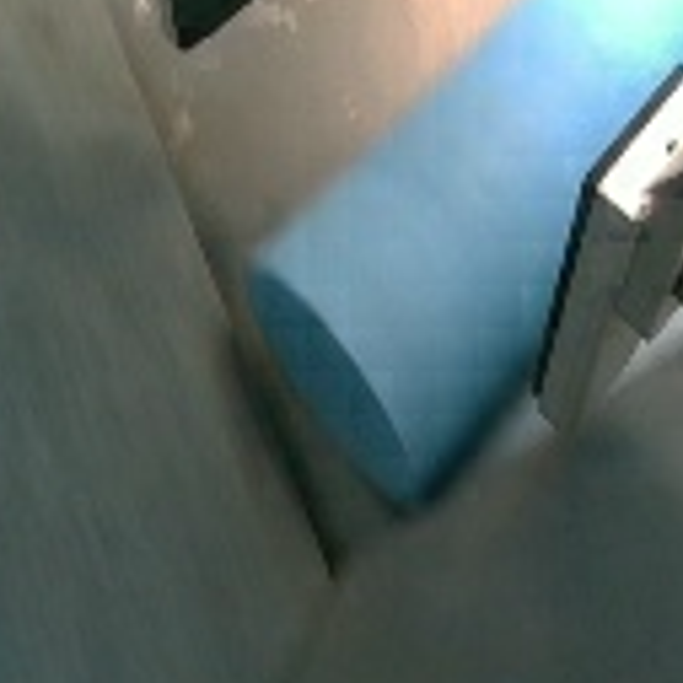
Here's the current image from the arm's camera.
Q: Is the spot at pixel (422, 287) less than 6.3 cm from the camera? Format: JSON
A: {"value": false}
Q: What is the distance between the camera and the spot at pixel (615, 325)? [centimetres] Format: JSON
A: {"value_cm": 11.9}
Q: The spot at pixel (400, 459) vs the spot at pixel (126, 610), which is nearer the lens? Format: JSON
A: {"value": "spot at pixel (126, 610)"}
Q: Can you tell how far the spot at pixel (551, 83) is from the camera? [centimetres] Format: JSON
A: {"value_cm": 15.4}
